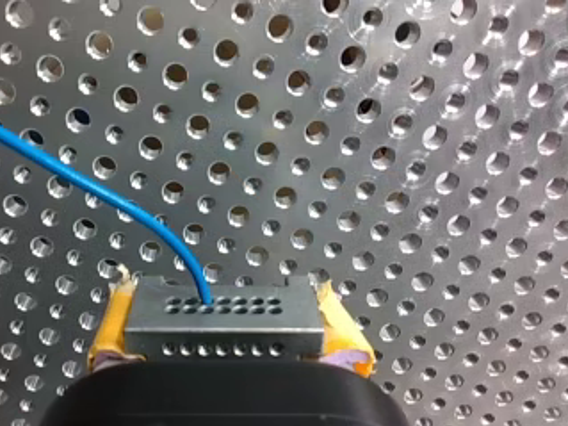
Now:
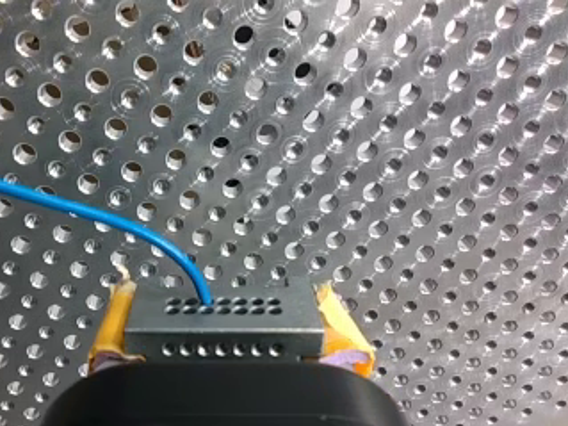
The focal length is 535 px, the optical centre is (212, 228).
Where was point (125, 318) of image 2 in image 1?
on the gripper
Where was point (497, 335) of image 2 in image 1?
out of view
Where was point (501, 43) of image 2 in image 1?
out of view
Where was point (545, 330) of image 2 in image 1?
out of view
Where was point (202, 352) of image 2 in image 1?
moved
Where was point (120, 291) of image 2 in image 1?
on the gripper
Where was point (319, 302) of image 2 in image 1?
on the gripper
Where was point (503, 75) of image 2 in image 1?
out of view
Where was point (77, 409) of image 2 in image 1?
on the gripper
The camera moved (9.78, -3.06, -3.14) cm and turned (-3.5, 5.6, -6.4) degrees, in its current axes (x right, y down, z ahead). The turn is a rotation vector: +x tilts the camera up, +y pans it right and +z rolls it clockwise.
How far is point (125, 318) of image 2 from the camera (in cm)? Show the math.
Match in image 1: it moves with the camera, so can't triangulate
Depth by eye ≈ 11.8 cm
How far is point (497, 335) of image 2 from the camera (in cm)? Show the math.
Match in image 1: out of view, so can't triangulate
Depth by eye ≈ 28.8 cm
